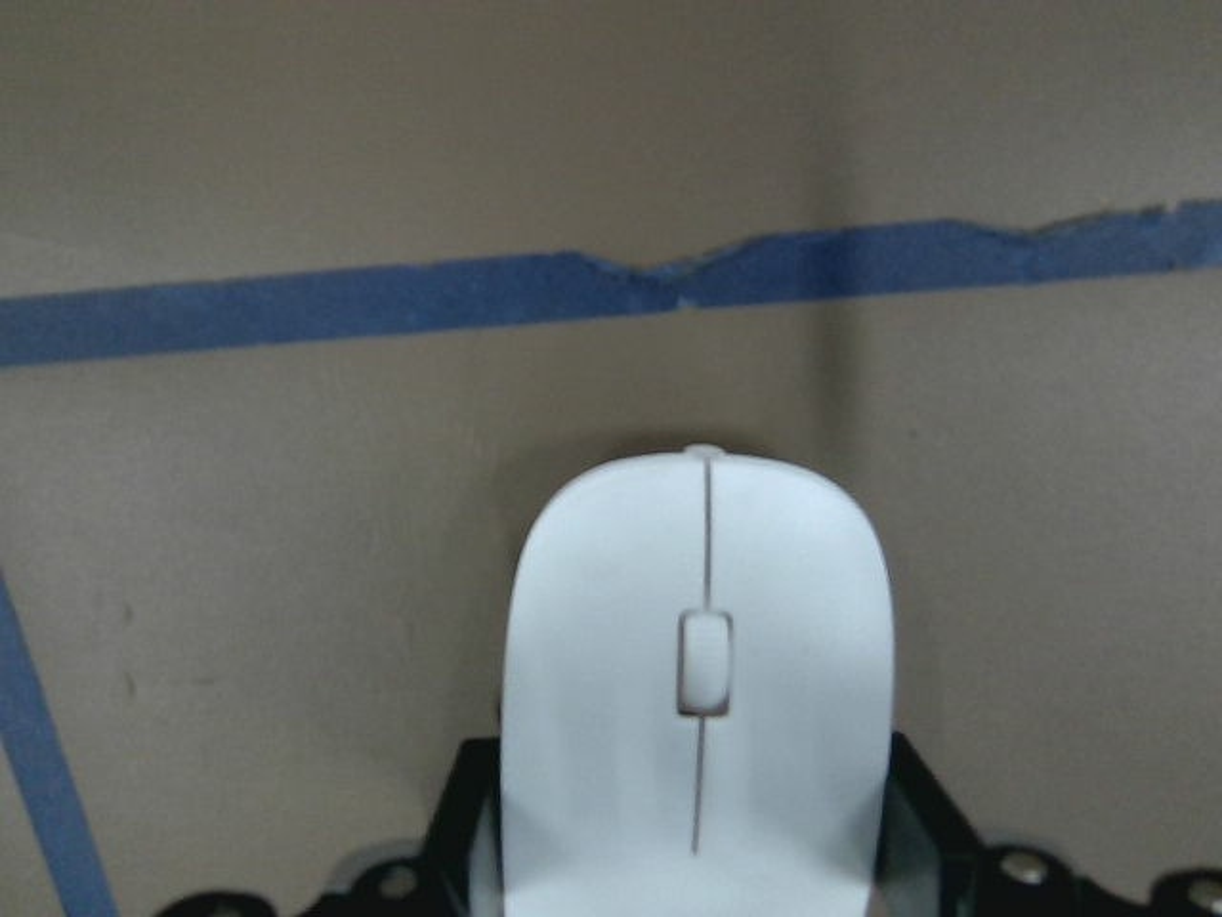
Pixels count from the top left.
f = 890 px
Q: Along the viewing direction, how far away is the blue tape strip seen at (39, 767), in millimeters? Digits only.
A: 156
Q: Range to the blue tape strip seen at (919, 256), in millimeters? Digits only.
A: 130
